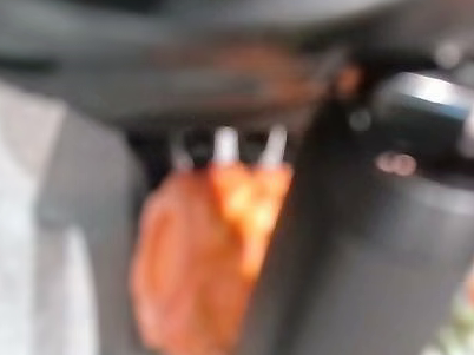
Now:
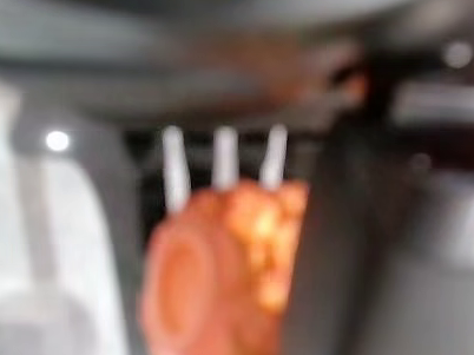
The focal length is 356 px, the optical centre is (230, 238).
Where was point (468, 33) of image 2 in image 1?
on the gripper
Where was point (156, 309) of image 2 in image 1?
moved
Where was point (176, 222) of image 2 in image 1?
moved
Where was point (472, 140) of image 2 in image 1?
on the gripper
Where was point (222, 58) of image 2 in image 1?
on the gripper
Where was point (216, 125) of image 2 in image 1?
on the gripper
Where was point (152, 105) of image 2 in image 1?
on the gripper
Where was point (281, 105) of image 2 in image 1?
on the gripper
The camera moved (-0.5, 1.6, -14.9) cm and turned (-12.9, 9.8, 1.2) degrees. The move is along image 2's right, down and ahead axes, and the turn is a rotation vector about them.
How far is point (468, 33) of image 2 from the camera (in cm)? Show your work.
Match in image 1: it moves with the camera, so can't triangulate
Depth ≈ 4.4 cm
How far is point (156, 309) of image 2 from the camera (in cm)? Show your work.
Match in image 1: it moved, so can't triangulate
Depth ≈ 12.4 cm
